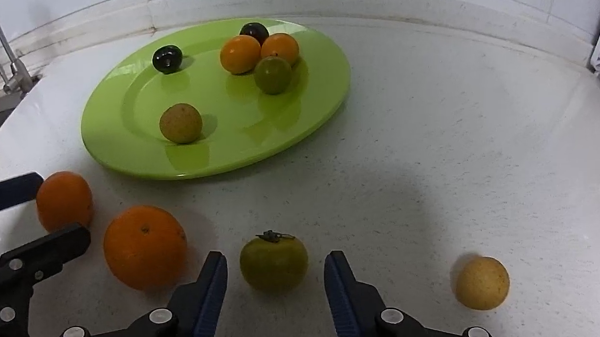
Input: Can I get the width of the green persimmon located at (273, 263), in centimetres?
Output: about 2.9 centimetres
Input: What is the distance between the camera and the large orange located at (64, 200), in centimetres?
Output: about 13.6 centimetres
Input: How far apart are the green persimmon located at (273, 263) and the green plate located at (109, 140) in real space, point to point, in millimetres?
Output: about 149 millimetres
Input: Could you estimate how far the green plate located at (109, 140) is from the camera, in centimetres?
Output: about 18.8 centimetres
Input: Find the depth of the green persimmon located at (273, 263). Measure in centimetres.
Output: about 11.7 centimetres
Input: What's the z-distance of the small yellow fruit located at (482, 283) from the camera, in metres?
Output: about 0.102 metres
